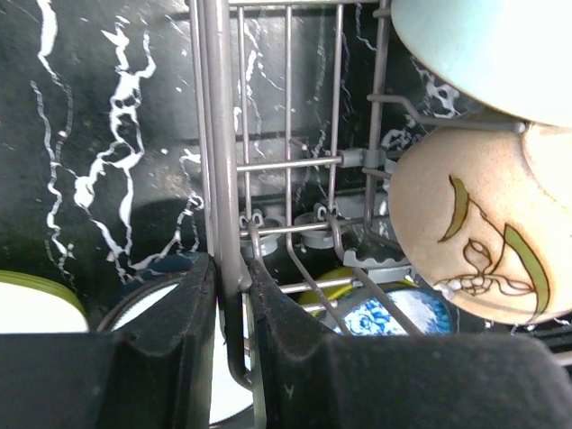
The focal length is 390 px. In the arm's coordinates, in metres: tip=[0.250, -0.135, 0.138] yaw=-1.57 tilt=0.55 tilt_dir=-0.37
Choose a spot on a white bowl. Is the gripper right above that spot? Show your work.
White bowl: pixel (526, 53)
Spot straight below the gripper: (193, 181)
Offset right in the image ≈ 0.118 m
Offset up in the image ≈ 0.077 m
Image right, in the arm's axes = (cos(yaw), sin(yaw)) = (cos(-1.57), sin(-1.57)) = (0.001, -1.000)
Image up, in the arm's axes = (-sin(yaw), cos(yaw)) = (1.000, 0.001)
Move = offset right × image right + offset up × image up = 0.118 × (0.001, -1.000) + 0.077 × (1.000, 0.001) = (0.077, -0.118) m
New position = tip + move = (0.250, -0.135) + (0.077, -0.118) = (0.327, -0.253) m
Length of the move = √(0.077² + (-0.118)²) = 0.141 m
Lined up (within 0.02 m)? 0.141 ≥ 0.02, so no
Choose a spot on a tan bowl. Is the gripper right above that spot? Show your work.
Tan bowl: pixel (507, 200)
Spot straight below the gripper: (193, 181)
Offset right in the image ≈ 0.132 m
Offset up in the image ≈ 0.015 m (as if seen from straight overhead; perspective puts the point's pixel below the landing spot)
Image right, in the arm's axes = (cos(yaw), sin(yaw)) = (cos(-1.57), sin(-1.57)) = (0.001, -1.000)
Image up, in the arm's axes = (-sin(yaw), cos(yaw)) = (1.000, 0.001)
Move = offset right × image right + offset up × image up = 0.132 × (0.001, -1.000) + 0.015 × (1.000, 0.001) = (0.015, -0.132) m
New position = tip + move = (0.250, -0.135) + (0.015, -0.132) = (0.265, -0.267) m
Length of the move = √(0.015² + (-0.132)²) = 0.133 m
Lined up (within 0.02 m)? 0.133 ≥ 0.02, so no
